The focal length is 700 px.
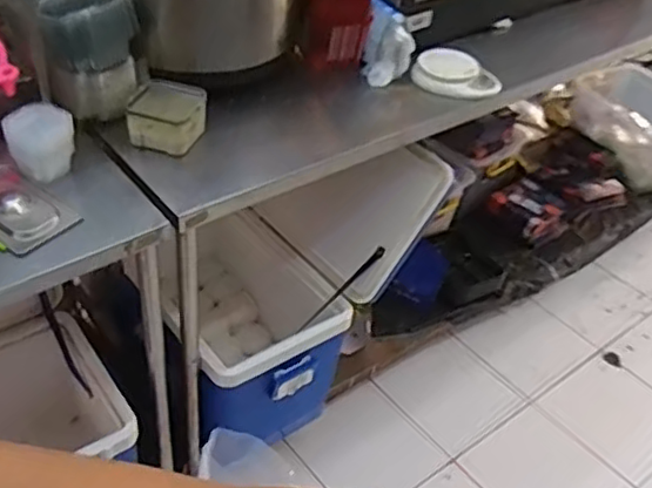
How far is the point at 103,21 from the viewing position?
1.015 meters

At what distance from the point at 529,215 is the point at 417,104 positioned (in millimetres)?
891

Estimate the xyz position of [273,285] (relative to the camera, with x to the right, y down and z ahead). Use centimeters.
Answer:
(-12.6, 9.7, 160.0)

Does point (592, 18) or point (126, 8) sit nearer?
point (126, 8)

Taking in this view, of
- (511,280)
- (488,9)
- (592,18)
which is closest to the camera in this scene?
(488,9)

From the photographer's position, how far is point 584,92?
2.342 meters

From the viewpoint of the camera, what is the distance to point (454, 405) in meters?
1.762

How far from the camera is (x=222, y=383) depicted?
1.213 metres

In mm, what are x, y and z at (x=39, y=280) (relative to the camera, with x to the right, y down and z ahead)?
(-363, 47, 853)

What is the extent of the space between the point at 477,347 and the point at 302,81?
3.114 ft

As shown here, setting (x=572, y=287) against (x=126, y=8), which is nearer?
(x=126, y=8)

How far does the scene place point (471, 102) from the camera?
1258 mm

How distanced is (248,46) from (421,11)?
35.6cm

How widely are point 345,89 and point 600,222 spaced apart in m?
1.112

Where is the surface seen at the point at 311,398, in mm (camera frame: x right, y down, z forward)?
(-33, 307, 1388)

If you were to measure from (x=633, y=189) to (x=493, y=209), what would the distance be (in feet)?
1.722

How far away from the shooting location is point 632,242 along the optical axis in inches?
88.46

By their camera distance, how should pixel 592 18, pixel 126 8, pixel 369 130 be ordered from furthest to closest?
pixel 592 18 → pixel 369 130 → pixel 126 8

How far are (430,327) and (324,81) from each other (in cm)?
78.9

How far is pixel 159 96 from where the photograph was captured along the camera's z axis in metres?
1.082

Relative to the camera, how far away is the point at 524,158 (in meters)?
2.169

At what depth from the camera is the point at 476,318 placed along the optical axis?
75.54 inches
